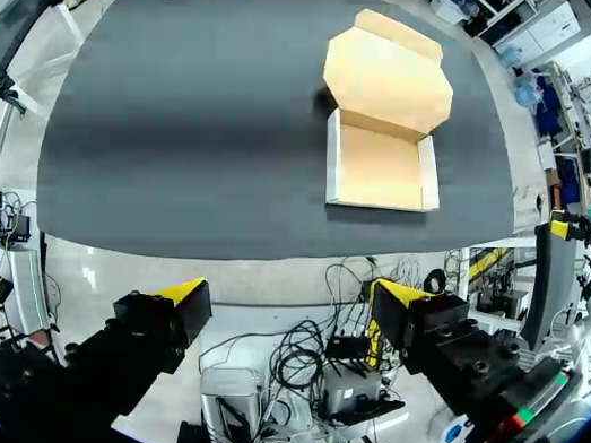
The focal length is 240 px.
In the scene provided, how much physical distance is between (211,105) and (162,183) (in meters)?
0.14

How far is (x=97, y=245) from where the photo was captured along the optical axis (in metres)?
0.27

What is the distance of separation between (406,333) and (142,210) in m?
0.34

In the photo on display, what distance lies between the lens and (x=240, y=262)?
104.3 centimetres

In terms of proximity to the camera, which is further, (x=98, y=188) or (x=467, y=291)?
(x=467, y=291)

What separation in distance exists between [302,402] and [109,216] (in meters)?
1.15

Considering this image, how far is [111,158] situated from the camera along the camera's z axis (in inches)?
10.90

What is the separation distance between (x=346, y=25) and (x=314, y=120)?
28.5 cm

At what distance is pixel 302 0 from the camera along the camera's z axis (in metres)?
0.37

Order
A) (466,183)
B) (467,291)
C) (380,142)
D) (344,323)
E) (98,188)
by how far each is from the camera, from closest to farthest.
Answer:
(98,188), (380,142), (466,183), (344,323), (467,291)

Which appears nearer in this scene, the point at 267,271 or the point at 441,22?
the point at 267,271

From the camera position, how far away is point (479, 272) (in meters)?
1.40

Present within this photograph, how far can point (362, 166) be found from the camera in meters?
0.37

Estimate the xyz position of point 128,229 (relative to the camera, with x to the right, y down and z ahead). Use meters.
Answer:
(-0.240, 0.018, 0.283)

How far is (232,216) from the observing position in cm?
32.0

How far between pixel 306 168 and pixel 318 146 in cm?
4.2

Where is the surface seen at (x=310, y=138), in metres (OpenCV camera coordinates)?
(0.023, -0.128, 0.352)

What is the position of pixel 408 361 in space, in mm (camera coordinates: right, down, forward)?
(41, 53, 70)

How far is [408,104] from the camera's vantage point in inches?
13.08

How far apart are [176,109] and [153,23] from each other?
24.8 cm

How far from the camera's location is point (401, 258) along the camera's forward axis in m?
1.25

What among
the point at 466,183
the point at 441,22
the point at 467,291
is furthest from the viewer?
the point at 441,22

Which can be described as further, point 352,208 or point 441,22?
point 441,22
